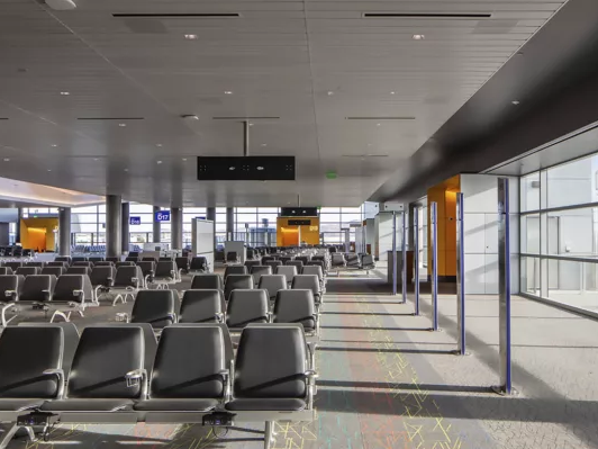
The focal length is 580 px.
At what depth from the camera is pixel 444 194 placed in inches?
726

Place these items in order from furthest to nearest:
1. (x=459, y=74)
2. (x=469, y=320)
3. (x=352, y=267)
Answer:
(x=352, y=267) > (x=469, y=320) > (x=459, y=74)

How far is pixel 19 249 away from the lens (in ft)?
108

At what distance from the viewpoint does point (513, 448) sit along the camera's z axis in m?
3.95

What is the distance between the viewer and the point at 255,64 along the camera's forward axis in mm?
6442

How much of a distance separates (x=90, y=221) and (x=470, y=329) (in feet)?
144

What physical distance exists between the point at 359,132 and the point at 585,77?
3.84m

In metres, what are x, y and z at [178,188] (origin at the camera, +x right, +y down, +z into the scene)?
(-4.62, -1.38, 22.69)

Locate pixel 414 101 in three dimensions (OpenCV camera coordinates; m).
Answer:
(1.63, -1.72, 8.14)

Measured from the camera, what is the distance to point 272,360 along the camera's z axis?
13.1 feet

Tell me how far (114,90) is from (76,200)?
31134mm

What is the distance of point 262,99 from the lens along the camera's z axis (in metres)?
8.08

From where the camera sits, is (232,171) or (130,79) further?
(232,171)

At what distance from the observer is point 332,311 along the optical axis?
1181 centimetres

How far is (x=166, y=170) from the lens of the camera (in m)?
16.7

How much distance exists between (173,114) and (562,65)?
5.70 m

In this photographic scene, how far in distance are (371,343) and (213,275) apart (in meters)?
2.45

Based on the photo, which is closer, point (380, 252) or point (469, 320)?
point (469, 320)

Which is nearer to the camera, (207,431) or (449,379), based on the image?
(207,431)

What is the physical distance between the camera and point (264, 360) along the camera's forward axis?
4.00 meters

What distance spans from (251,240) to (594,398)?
141 feet

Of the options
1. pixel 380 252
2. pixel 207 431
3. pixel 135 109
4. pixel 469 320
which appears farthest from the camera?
pixel 380 252

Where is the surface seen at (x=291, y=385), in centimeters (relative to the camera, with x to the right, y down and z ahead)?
(-5, 108, 393)
